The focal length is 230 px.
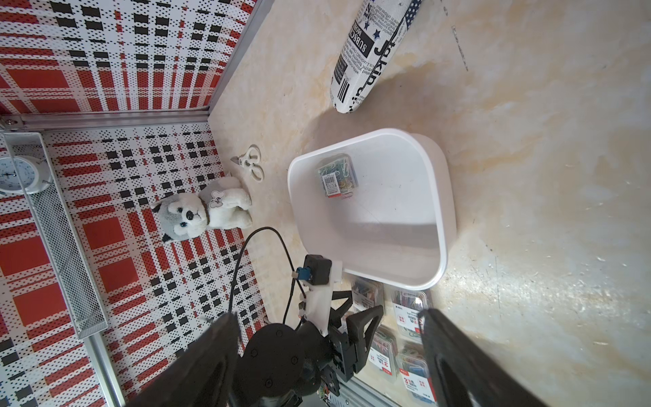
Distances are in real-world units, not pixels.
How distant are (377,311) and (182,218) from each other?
519 millimetres

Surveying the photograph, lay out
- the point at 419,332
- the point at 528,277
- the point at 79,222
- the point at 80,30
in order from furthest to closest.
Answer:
the point at 79,222 → the point at 80,30 → the point at 419,332 → the point at 528,277

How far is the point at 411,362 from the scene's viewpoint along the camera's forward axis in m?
0.34

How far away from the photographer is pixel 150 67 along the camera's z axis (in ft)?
1.79

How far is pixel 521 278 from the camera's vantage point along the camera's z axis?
0.23 meters

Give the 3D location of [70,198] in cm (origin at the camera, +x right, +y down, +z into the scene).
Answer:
(-68.2, -0.5, 60.2)

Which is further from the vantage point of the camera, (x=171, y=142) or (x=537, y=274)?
(x=171, y=142)

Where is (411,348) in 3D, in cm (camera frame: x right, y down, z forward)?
(13.1, 21.7, 35.9)

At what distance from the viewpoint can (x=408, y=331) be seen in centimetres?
32.4

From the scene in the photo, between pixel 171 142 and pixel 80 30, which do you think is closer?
pixel 80 30

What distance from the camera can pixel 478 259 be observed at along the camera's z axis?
25.3 centimetres

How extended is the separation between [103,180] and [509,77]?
915 millimetres

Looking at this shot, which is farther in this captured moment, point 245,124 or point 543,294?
point 245,124

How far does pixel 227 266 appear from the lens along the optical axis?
82.8 centimetres

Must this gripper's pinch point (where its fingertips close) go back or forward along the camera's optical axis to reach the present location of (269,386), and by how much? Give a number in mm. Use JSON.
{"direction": "forward", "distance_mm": 110}

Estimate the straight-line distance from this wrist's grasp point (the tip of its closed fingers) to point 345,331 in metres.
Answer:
0.23

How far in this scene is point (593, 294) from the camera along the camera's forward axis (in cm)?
19.3

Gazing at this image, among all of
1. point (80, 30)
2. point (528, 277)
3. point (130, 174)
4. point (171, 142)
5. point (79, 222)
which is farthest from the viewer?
point (171, 142)

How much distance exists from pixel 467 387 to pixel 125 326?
0.88 meters

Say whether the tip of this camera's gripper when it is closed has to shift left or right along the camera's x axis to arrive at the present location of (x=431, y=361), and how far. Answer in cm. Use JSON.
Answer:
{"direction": "right", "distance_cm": 4.0}

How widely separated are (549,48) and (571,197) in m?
0.11

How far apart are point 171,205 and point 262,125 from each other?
30.4 centimetres

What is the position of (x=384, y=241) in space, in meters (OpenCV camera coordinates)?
(0.085, 0.058, 0.342)

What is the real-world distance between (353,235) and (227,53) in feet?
1.80

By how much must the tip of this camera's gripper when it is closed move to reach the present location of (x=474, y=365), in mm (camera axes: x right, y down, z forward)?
(42, -6, -30)

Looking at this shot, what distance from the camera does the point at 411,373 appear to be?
339 mm

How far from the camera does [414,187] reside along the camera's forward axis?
287mm
